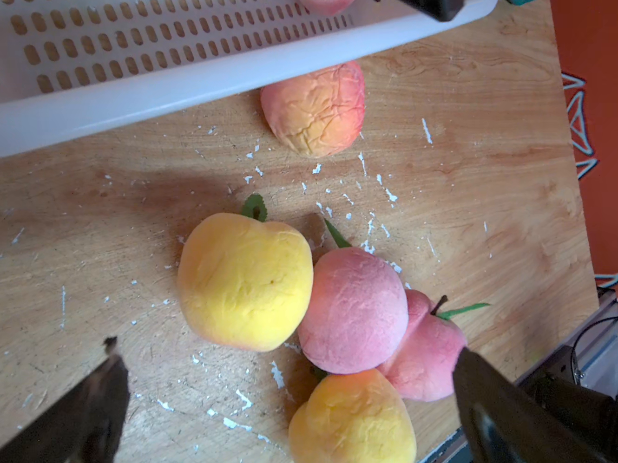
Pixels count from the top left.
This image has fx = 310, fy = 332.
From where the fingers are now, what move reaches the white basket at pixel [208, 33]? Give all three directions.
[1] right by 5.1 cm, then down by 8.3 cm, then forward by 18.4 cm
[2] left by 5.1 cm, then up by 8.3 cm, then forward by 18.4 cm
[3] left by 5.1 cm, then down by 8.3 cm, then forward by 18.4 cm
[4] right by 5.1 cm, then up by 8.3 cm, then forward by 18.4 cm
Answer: [2] left by 5.1 cm, then up by 8.3 cm, then forward by 18.4 cm
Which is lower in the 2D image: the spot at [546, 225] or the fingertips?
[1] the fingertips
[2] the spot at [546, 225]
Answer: [1] the fingertips
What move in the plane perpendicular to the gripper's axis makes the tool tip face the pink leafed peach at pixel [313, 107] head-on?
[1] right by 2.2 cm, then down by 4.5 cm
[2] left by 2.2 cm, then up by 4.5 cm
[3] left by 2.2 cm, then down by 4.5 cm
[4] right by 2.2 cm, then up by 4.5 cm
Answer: [4] right by 2.2 cm, then up by 4.5 cm
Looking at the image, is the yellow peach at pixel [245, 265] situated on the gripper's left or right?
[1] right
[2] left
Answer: [2] left
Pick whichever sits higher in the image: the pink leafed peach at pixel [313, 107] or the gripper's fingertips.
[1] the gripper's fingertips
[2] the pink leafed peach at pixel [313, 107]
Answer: [2] the pink leafed peach at pixel [313, 107]
